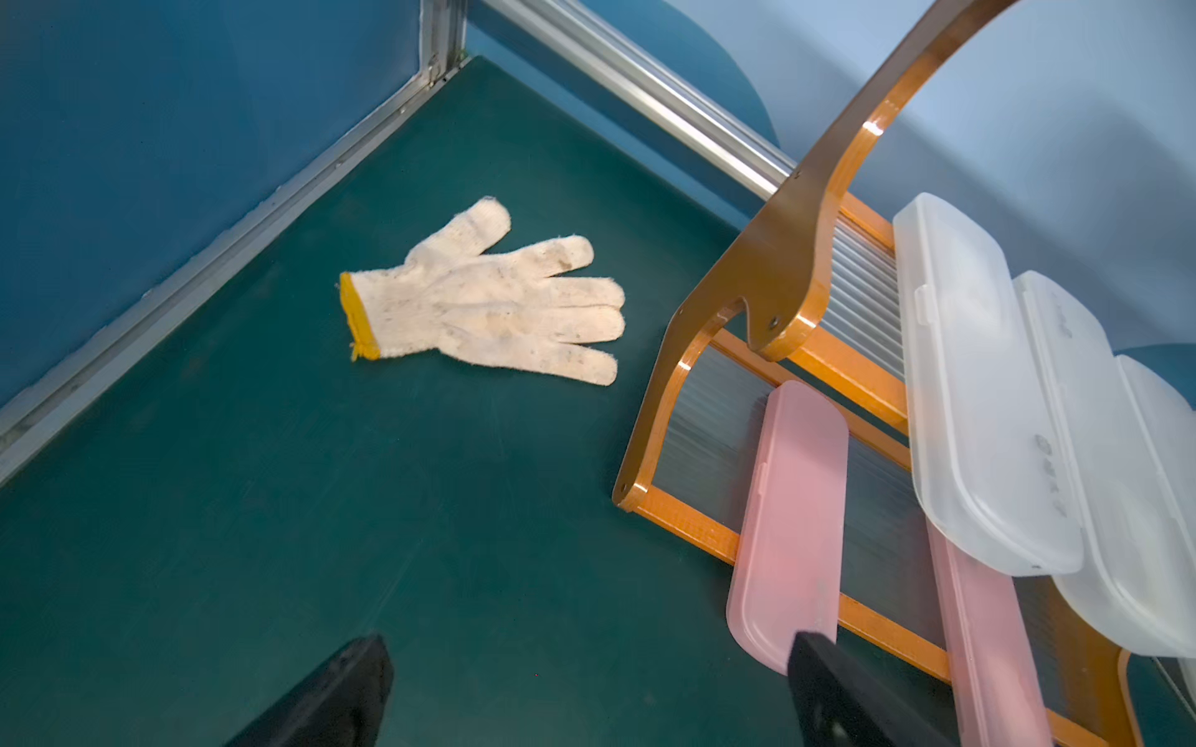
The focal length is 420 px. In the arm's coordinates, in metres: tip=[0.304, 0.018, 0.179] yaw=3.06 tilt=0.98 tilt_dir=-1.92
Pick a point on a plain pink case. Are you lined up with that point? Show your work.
Plain pink case: pixel (782, 600)
Spot straight below the gripper: (482, 635)
Offset right in the picture ≈ 0.178 m
Offset up in the picture ≈ 0.018 m
Picture right, in the arm's axes = (cos(yaw), sin(yaw)) = (cos(3.06), sin(3.06)) = (-0.997, 0.082)
Picture up, in the arm's axes = (-sin(yaw), cos(yaw)) = (-0.082, -0.997)
Move = offset right × picture right + offset up × picture up = 0.178 × (-0.997, 0.082) + 0.018 × (-0.082, -0.997) = (-0.179, -0.003) m
Goal = tip + move = (0.304, 0.018) + (-0.179, -0.003) = (0.125, 0.015) m
Length of the move = √((-0.179)² + (-0.003)²) = 0.179 m
Lined up (within 0.02 m)? 0.179 ≥ 0.02, so no
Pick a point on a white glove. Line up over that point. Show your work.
White glove: pixel (492, 309)
Spot straight below the gripper: (482, 635)
Offset right in the picture ≈ -0.017 m, ignoring height (the point only appears right of the landing spot because of the viewpoint)
Offset up in the picture ≈ 0.195 m
Picture right, in the arm's axes = (cos(yaw), sin(yaw)) = (cos(3.06), sin(3.06)) = (-0.997, 0.082)
Picture up, in the arm's axes = (-sin(yaw), cos(yaw)) = (-0.082, -0.997)
Move = offset right × picture right + offset up × picture up = -0.017 × (-0.997, 0.082) + 0.195 × (-0.082, -0.997) = (0.001, -0.196) m
Goal = tip + move = (0.304, 0.018) + (0.001, -0.196) = (0.305, -0.178) m
Length of the move = √(0.001² + (-0.196)²) = 0.196 m
Already lined up (within 0.02 m)? 0.196 ≥ 0.02, so no
